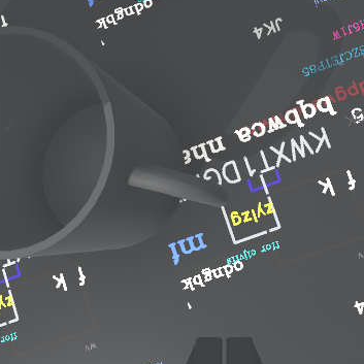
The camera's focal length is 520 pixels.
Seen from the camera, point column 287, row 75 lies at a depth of 0.29 m.
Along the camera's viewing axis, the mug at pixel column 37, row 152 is 0.31 m out.
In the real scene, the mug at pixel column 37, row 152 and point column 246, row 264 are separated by 0.14 m, point to point.
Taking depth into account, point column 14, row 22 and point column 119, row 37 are 0.07 m apart.
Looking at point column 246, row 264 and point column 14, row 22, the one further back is point column 14, row 22.
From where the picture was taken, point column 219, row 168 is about 0.30 m away.
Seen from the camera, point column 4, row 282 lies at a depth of 0.32 m.
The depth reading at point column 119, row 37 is 0.32 m.
